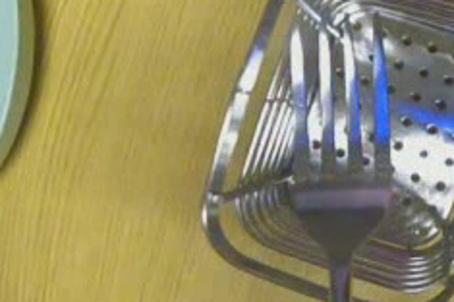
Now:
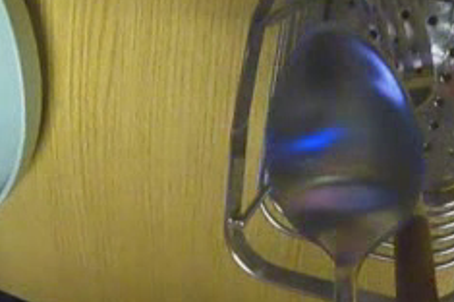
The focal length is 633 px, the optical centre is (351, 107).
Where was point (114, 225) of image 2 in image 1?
[59, 265]
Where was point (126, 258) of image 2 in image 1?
out of view
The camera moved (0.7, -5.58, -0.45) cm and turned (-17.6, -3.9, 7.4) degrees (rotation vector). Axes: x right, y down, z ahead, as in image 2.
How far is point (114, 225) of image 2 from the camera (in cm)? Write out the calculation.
Match in image 1: (59, 265)
Lens distortion: too large to triangulate
Depth: about 31.1 cm
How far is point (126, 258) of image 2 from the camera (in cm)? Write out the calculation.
Match in image 1: out of view, so can't triangulate
Depth: about 31.8 cm
